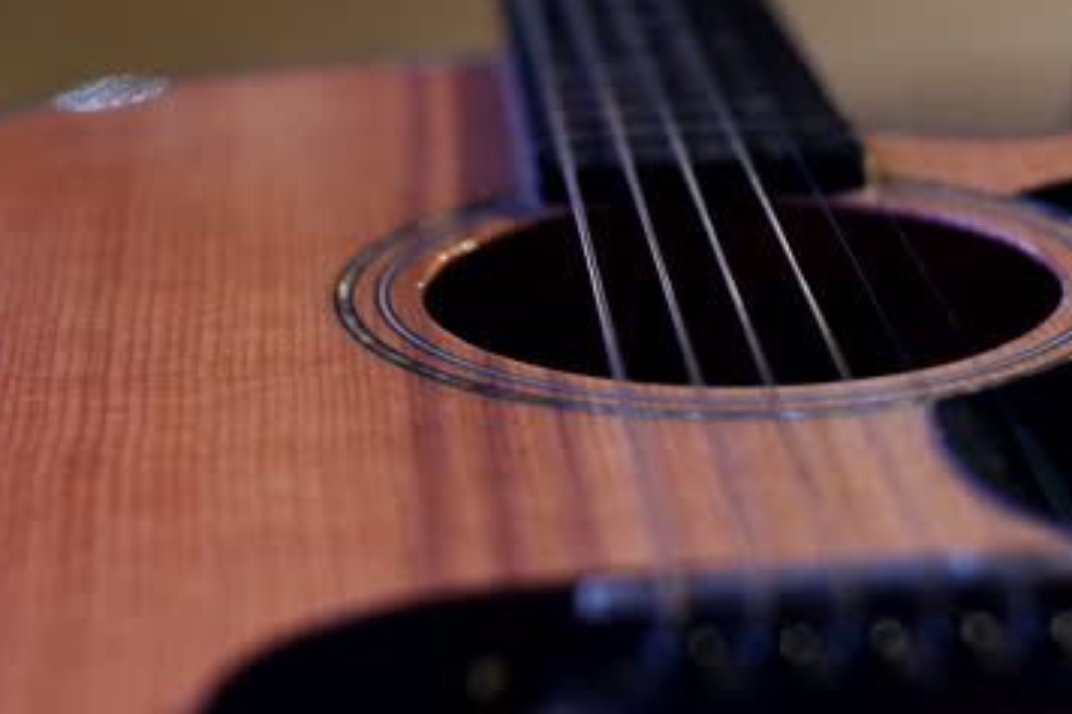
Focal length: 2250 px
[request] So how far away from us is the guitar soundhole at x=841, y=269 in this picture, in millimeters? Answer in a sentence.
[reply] From the viewpoint of this photo, the guitar soundhole at x=841, y=269 is 357 millimeters away.
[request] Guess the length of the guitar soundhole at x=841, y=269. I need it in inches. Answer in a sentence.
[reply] The estimate for the length of the guitar soundhole at x=841, y=269 is 3.9 inches.
